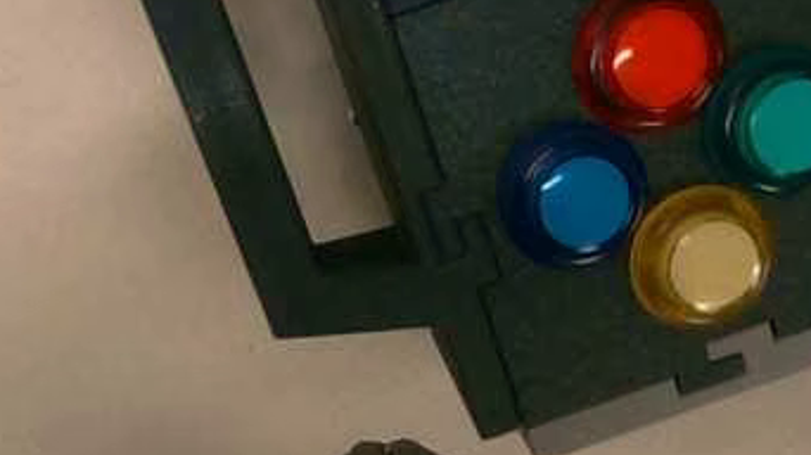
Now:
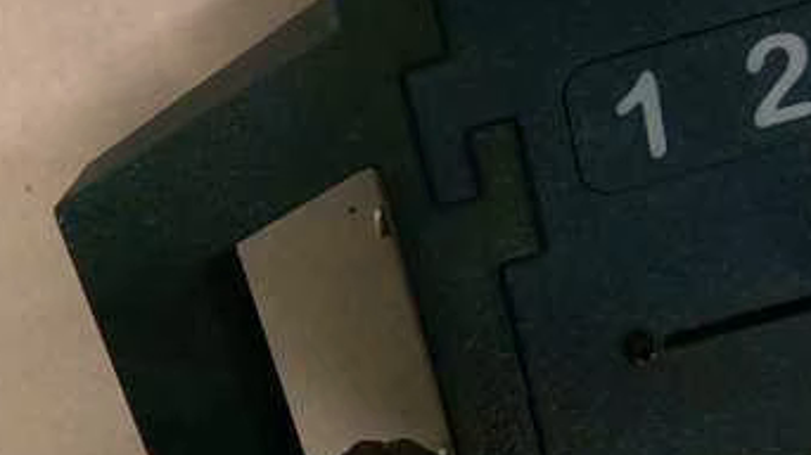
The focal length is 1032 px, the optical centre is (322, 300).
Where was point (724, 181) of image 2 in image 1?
out of view
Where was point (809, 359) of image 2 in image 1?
out of view
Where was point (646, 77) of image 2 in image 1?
out of view
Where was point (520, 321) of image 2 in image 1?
out of view
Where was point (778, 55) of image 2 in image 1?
out of view
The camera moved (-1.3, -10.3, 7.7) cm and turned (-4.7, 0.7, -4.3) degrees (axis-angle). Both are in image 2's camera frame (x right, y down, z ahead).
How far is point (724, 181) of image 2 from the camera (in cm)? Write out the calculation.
Match in image 1: out of view, so can't triangulate
Depth ≈ 11.2 cm
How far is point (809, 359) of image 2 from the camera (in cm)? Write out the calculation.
Match in image 1: out of view, so can't triangulate
Depth ≈ 12.2 cm
